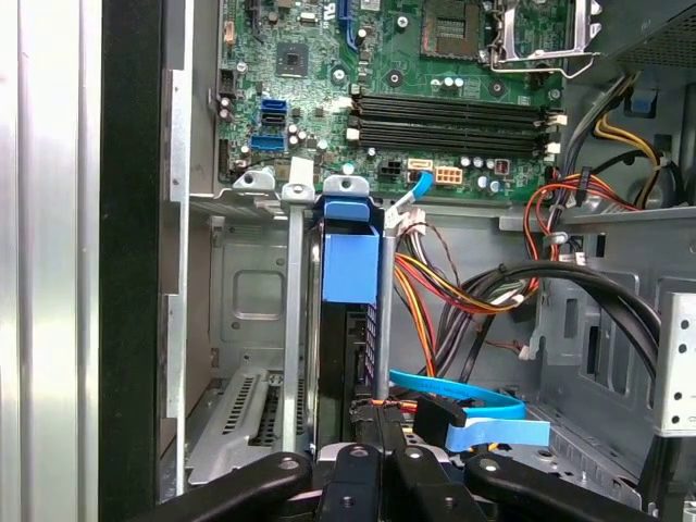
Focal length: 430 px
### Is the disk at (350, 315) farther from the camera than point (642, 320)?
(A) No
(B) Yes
(A) No

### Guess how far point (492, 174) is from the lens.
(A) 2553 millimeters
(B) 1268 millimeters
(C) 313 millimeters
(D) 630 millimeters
(C) 313 millimeters

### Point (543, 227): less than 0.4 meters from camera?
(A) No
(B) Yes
(B) Yes

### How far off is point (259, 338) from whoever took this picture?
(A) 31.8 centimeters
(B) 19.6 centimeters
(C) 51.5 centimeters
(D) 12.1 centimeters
(A) 31.8 centimeters

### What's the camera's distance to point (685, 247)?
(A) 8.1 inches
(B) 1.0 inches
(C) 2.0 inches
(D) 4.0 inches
(A) 8.1 inches

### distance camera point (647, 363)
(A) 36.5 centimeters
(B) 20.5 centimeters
(B) 20.5 centimeters

